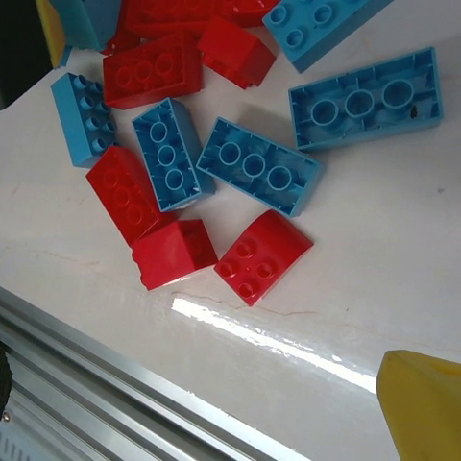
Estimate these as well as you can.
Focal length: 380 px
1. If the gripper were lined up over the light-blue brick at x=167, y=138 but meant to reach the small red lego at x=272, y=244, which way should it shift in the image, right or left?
right
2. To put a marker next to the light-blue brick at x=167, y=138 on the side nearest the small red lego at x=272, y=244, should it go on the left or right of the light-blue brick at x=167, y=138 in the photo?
right
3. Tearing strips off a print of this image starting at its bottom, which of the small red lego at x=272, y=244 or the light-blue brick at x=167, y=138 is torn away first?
the small red lego
